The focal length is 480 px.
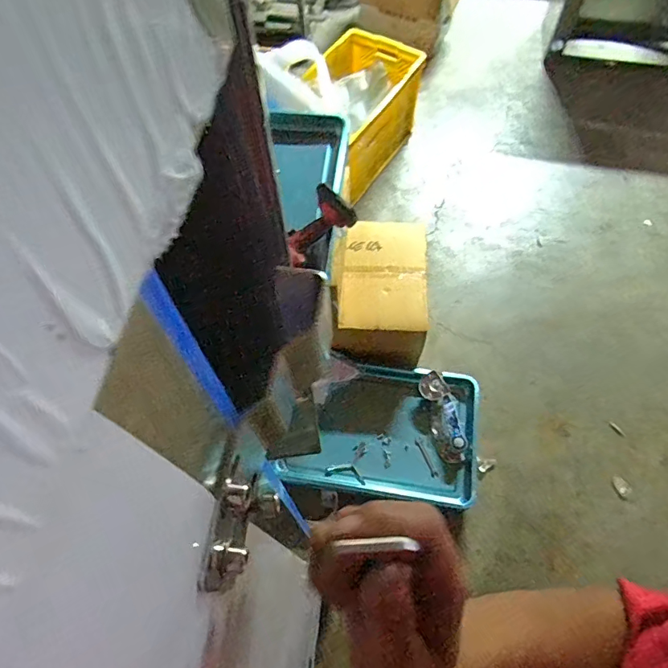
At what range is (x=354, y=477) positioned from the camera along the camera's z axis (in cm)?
133.2

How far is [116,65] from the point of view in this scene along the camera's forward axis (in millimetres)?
71

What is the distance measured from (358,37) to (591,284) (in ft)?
4.03

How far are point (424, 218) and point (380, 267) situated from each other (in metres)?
0.47

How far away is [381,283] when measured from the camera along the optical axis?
140.4 cm

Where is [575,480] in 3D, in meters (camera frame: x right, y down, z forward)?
(0.702, 0.424, 1.401)

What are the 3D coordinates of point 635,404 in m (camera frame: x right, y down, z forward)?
(0.904, 0.212, 1.447)

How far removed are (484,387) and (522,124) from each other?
45.11 inches

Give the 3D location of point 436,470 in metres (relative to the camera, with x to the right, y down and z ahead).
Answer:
(0.283, 0.378, 1.334)

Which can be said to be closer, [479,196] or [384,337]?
[384,337]

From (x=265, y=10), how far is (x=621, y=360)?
2.05m

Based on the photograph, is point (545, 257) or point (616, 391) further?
point (545, 257)

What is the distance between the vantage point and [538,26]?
7.357ft

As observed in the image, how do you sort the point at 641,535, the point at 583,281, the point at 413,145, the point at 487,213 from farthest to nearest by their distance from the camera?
the point at 413,145 > the point at 487,213 > the point at 583,281 > the point at 641,535

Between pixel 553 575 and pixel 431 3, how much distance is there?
215.9 centimetres

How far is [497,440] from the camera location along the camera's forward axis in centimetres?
146.0

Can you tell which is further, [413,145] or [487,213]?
[413,145]

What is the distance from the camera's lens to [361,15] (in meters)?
2.15

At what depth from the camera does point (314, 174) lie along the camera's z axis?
123.8 centimetres

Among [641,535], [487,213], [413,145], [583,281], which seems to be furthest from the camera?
[413,145]

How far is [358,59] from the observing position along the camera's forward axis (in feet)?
6.07

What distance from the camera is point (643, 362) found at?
161.9 centimetres

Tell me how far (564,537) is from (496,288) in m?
0.78
